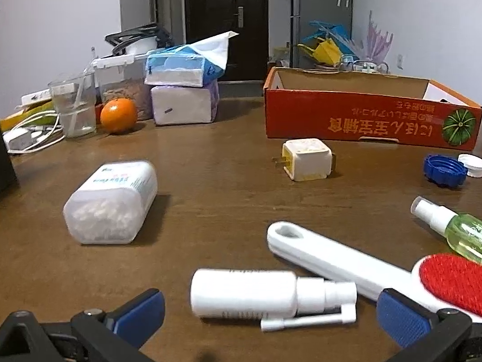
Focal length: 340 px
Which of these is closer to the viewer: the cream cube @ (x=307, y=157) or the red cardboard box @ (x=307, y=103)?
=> Pretty sure it's the cream cube.
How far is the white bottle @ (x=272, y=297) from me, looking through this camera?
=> The camera is 18.3 cm from the white bottle @ (x=272, y=297).
